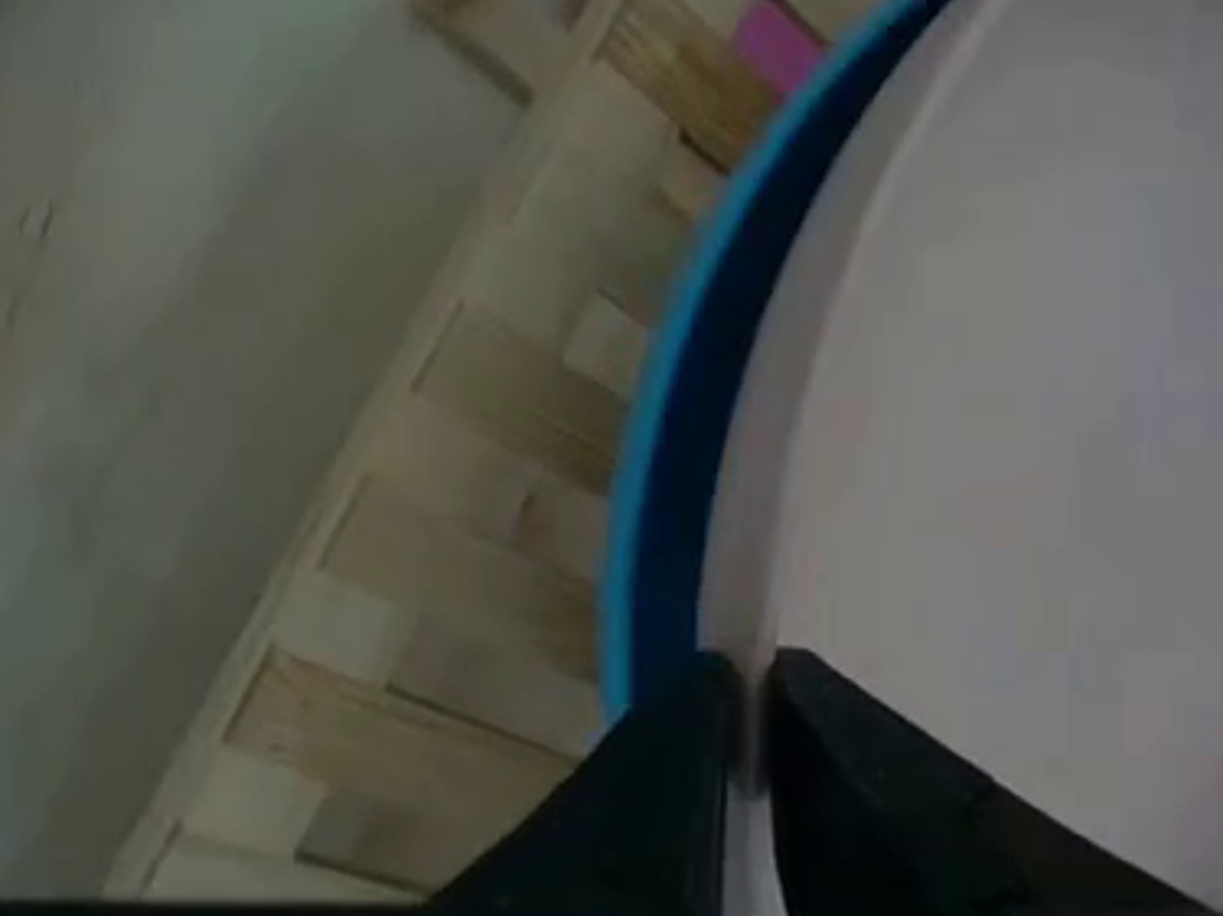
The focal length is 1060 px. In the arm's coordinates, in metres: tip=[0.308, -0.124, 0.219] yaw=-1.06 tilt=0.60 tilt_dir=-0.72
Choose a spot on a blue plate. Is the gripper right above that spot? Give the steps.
Blue plate: at (670, 510)
Spot straight below the gripper: (511, 592)
Error right in the picture: about 0.006 m
Error up in the picture: about 0.016 m
Picture right, in the arm's axes = (cos(yaw), sin(yaw)) = (cos(-1.06), sin(-1.06)) = (0.489, -0.872)
Picture up, in the arm's axes = (-sin(yaw), cos(yaw)) = (0.872, 0.489)
Move = error right * picture right + error up * picture up = 0.006 * (0.489, -0.872) + 0.016 * (0.872, 0.489) = (0.017, 0.003) m
Goal = tip + move = (0.308, -0.124) + (0.017, 0.003) = (0.325, -0.121) m
Distance to move = sqrt(0.017^2 + 0.003^2) = 0.017 m
Lined up (within 0.02 m)? 0.017 < 0.02, so yes
